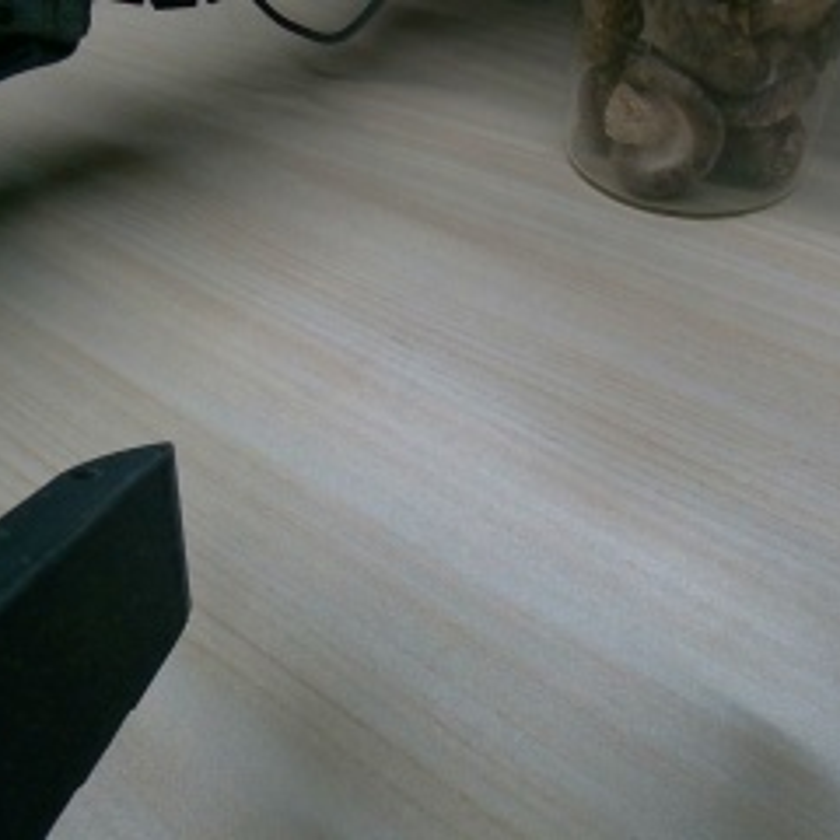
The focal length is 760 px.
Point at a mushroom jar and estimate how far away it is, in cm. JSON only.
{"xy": [705, 75], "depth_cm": 16.5}
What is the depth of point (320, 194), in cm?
19.6
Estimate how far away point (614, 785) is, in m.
0.106
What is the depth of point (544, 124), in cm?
21.5
